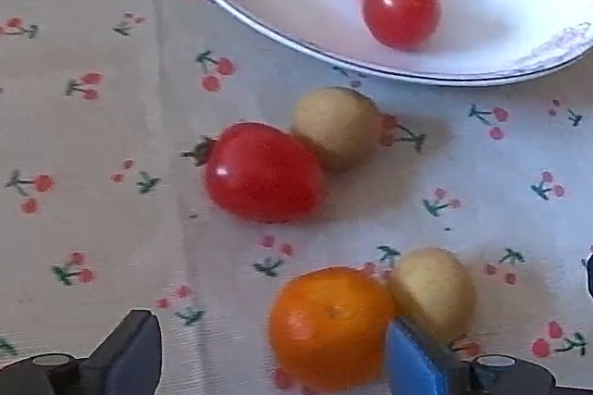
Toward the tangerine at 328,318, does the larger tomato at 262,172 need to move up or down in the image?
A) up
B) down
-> B
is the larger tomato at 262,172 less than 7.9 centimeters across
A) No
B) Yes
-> B
